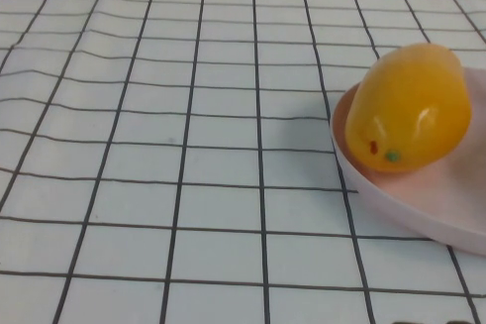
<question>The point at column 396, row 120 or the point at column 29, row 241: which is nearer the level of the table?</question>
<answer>the point at column 29, row 241</answer>
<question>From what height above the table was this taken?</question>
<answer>around 20.9 centimetres</answer>
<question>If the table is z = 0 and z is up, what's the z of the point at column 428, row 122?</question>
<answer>around 4.7 centimetres</answer>
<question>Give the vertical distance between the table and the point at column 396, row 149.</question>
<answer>around 3.4 centimetres</answer>
